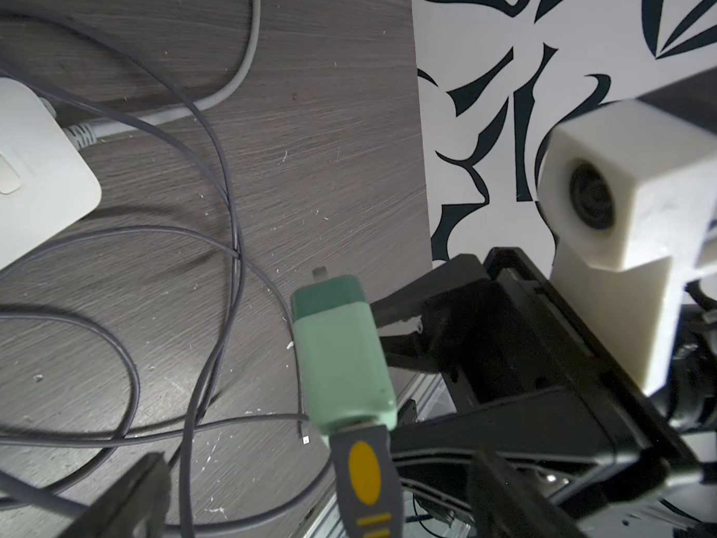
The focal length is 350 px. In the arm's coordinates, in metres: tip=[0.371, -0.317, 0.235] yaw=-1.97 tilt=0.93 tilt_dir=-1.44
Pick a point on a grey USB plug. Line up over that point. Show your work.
Grey USB plug: pixel (367, 490)
Where the gripper would land: (313, 474)
Offset right in the picture ≈ 0.005 m
Offset up in the picture ≈ -0.001 m
Picture right, in the arm's axes = (cos(yaw), sin(yaw)) = (cos(-1.97), sin(-1.97)) = (-0.389, -0.921)
Picture up, in the arm's axes = (-sin(yaw), cos(yaw)) = (0.921, -0.389)
Move = offset right × picture right + offset up × picture up = 0.005 × (-0.389, -0.921) + (-0.001) × (0.921, -0.389) = (-0.003, -0.004) m
New position = tip + move = (0.371, -0.317) + (-0.003, -0.004) = (0.368, -0.321) m
Distance to move = √((-0.003)² + (-0.004)²) = 0.005 m
Lined up before the move (within 0.02 m)? 0.005 < 0.02, so yes
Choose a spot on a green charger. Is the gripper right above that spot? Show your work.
Green charger: pixel (338, 354)
Where the gripper would land: (313, 474)
Offset right in the picture ≈ 0.010 m
Offset up in the picture ≈ 0.029 m
Picture right, in the arm's axes = (cos(yaw), sin(yaw)) = (cos(-1.97), sin(-1.97)) = (-0.389, -0.921)
Picture up, in the arm's axes = (-sin(yaw), cos(yaw)) = (0.921, -0.389)
Move = offset right × picture right + offset up × picture up = 0.010 × (-0.389, -0.921) + 0.029 × (0.921, -0.389) = (0.023, -0.020) m
New position = tip + move = (0.371, -0.317) + (0.023, -0.020) = (0.394, -0.337) m
Distance to move = √(0.023² + (-0.020)²) = 0.030 m
Lined up (within 0.02 m)? 0.030 ≥ 0.02, so no
